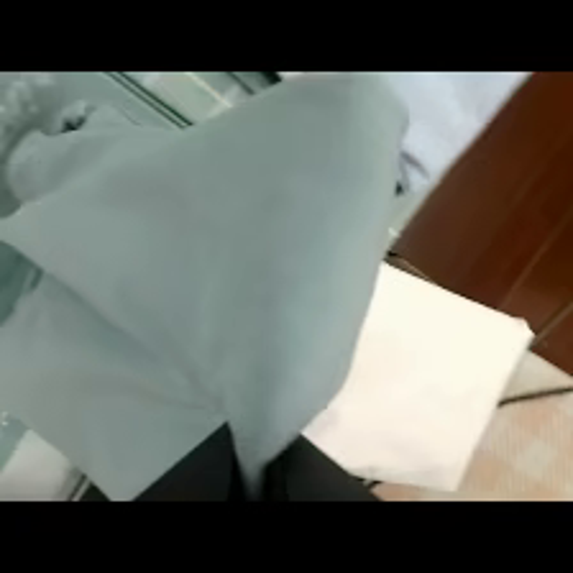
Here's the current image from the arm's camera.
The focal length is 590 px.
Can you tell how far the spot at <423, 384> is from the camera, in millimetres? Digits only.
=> 478
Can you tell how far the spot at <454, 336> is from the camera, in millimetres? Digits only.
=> 481
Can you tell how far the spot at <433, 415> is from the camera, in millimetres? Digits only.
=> 483
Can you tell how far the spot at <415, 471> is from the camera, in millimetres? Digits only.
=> 485
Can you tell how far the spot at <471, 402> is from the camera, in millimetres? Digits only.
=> 491
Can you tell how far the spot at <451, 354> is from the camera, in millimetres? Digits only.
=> 482
